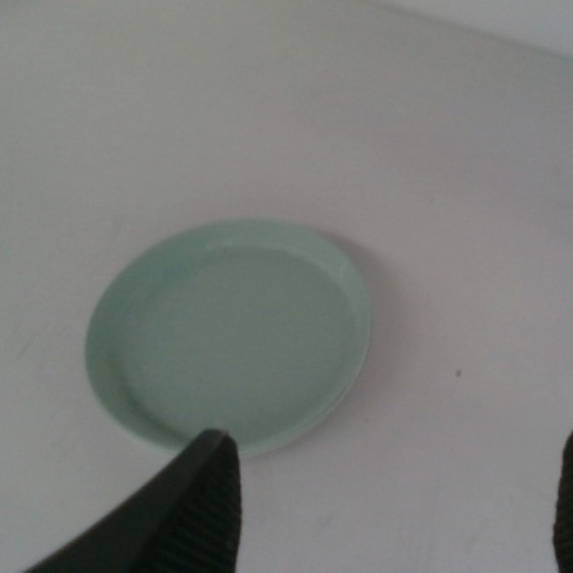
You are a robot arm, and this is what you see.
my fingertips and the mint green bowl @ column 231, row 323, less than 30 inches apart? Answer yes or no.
yes
